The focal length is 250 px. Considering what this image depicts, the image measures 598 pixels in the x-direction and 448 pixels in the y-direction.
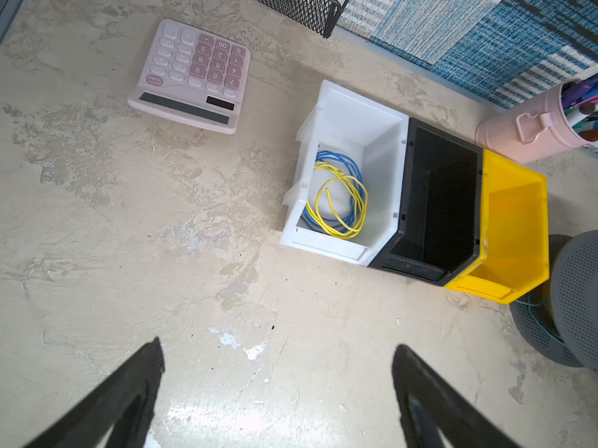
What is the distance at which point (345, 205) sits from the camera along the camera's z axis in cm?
36.5

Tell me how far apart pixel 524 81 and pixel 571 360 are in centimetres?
45.4

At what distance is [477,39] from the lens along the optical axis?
1.417ft

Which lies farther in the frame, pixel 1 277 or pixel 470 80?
pixel 470 80

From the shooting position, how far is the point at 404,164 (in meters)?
0.313

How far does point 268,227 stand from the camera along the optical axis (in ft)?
1.071

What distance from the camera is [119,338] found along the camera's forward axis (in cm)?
25.6

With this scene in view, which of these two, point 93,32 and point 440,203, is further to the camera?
point 440,203

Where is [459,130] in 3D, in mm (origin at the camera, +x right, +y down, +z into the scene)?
(282, -158, 470)

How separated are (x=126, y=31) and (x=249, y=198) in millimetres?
255

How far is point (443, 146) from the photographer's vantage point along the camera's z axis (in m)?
0.359

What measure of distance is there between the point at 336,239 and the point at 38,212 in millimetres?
329

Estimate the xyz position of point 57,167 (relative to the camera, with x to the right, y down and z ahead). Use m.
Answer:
(-0.269, -0.059, 0.254)

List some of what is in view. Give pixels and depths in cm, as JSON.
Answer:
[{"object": "black plastic bin", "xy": [404, 201], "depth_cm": 30.4}, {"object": "yellow plastic bin", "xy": [514, 232], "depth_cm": 41.3}, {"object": "bare beige tabletop", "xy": [126, 232], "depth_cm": 27.0}, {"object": "white plastic bin", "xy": [383, 128], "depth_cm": 33.9}, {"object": "pink calculator", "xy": [192, 74], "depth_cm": 29.5}]

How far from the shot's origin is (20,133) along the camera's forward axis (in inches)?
9.66

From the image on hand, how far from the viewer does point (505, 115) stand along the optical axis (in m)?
0.437

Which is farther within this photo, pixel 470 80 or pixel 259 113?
pixel 470 80

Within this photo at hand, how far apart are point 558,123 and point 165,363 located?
0.583 metres
